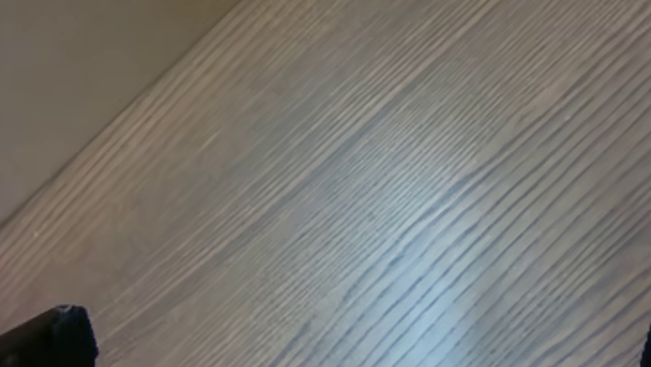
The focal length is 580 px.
what depth is the point at <52, 2> at
(in mm) No need to be exact. Answer in JSON.
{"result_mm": 394}
Camera-to-point at <458, 49> range? (in mm) No need to be exact. Answer in JSON.
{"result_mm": 454}
does the point at <233, 120> exceed 1000 mm in distance from the camera
Answer in JSON.
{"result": false}
How far into the scene is the point at <634, 67>, counting from the camera? (in mm) No need to be exact. Answer in JSON.
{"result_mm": 412}
I want to know how far the point at <535, 305> is from the camera. (in mm) No need to be exact. Answer in JSON.
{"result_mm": 412}
Could you tell me how far apart the point at <233, 120> and the point at <52, 2> really are? (in mm) No need to be exact. Answer in JSON.
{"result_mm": 167}
